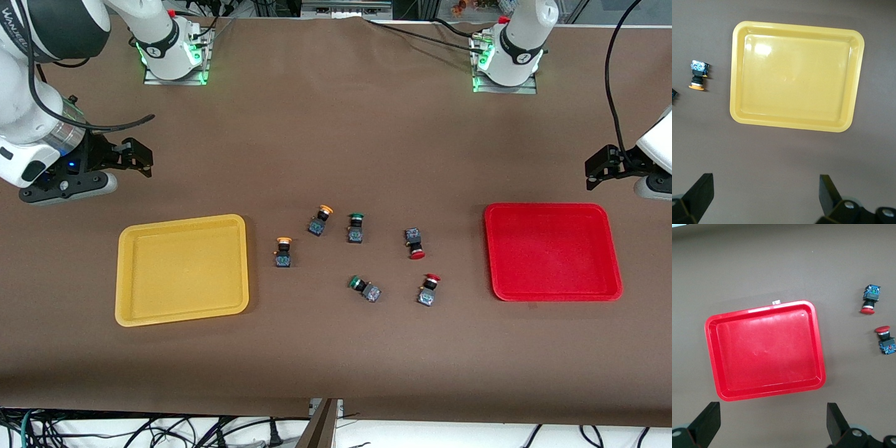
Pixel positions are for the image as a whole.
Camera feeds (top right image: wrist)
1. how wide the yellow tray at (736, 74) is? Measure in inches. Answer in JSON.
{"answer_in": 13.2}
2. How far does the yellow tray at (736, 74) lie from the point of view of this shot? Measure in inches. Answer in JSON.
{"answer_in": 18.7}
